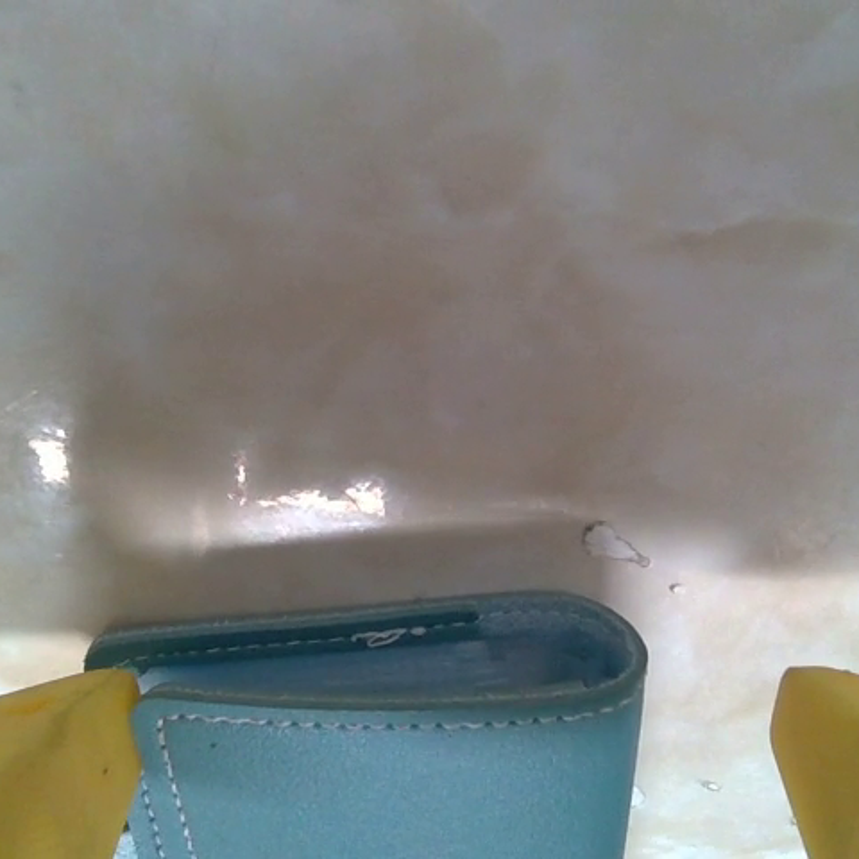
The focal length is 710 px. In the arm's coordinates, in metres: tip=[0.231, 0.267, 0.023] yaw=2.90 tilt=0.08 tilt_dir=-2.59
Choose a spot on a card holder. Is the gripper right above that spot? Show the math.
Card holder: pixel (466, 725)
Going straight down, the gripper lands at: (461, 703)
Gap right in the image ≈ 0.000 m
Gap up in the image ≈ 0.000 m
Image right, in the arm's axes = (cos(yaw), sin(yaw)) = (cos(2.90), sin(2.90)) = (-0.971, 0.239)
Image up, in the arm's axes = (-sin(yaw), cos(yaw)) = (-0.239, -0.971)
Move = gap right * image right + gap up * image up = 0.000 * (-0.971, 0.239) + 0.000 * (-0.239, -0.971) = (0.000, 0.000) m
Goal = tip + move = (0.231, 0.267) + (0.000, 0.000) = (0.231, 0.267) m
Length of the move = sqrt(0.000^2 + 0.000^2) = 0.000 m
Lined up (within 0.02 m)? 0.000 < 0.02, so yes
